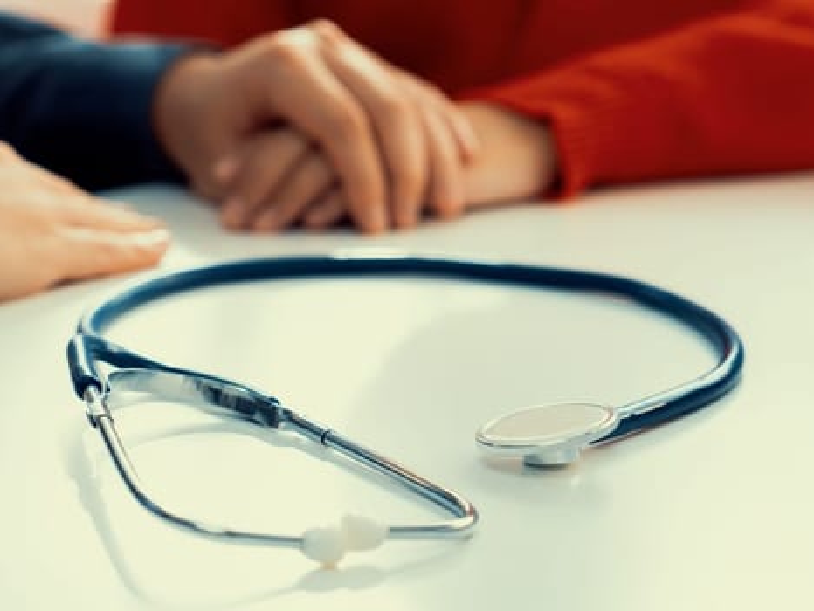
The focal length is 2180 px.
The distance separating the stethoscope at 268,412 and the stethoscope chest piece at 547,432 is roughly 11.0 cm.
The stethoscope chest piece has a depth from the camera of 81.6 cm.
